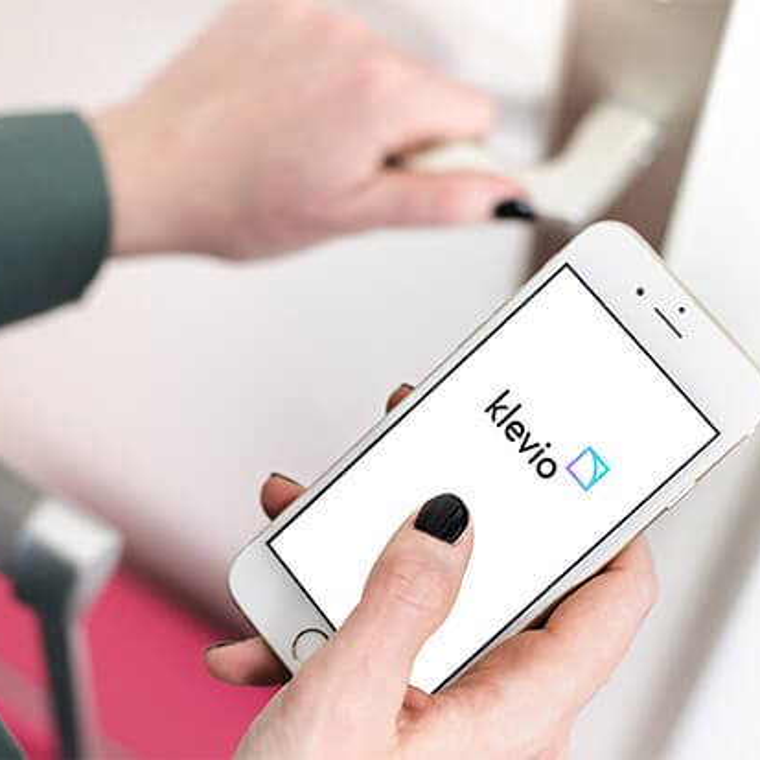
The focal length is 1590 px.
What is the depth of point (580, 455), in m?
0.42
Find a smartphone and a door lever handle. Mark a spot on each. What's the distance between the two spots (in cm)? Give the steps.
Smartphone: at (521, 455), depth ≈ 42.5 cm
Door lever handle: at (569, 170), depth ≈ 53.7 cm
Offset across the image ≈ 9.8 cm
Depth offset = 53.7 - 42.5 = 11.2 cm
Distance = sqrt(offset across the image^2 + depth offset^2) = sqrt(9.8^2 + 11.2^2) = 14.9 cm
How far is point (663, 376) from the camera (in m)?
0.42
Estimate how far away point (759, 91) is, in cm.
43.0
